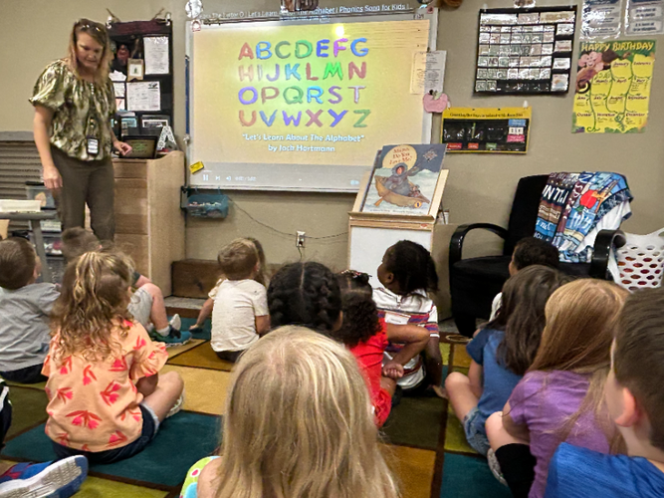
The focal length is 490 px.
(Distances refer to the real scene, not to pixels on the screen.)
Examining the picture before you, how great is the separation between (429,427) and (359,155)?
6.60 feet

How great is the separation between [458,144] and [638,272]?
1.23 metres

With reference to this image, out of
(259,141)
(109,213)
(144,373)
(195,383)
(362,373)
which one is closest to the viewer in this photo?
(362,373)

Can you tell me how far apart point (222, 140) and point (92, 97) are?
1.04 metres

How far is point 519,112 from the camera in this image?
291 centimetres

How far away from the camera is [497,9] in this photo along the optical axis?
2890 millimetres

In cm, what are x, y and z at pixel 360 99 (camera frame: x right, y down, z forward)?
(19, -96, 316)

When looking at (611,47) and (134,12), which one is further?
(134,12)

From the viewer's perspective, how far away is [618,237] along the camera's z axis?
2239 mm

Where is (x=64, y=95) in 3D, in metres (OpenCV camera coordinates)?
(-1.30, -0.75, 2.41)

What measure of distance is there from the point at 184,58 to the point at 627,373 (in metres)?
3.48

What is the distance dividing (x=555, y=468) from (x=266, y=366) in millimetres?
403

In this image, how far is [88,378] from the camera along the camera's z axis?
1256 millimetres

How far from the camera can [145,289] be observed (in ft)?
7.10

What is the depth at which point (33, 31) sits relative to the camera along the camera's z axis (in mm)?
3717

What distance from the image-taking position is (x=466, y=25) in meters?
2.95

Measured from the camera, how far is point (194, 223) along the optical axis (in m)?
3.56

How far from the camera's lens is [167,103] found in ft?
11.5

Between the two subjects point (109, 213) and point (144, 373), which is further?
point (109, 213)

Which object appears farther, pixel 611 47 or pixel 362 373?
pixel 611 47

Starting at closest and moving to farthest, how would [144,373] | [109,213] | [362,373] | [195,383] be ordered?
[362,373] → [144,373] → [195,383] → [109,213]

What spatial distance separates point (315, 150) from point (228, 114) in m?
0.68

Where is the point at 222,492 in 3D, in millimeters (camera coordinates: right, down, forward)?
(-132, 294, 596)
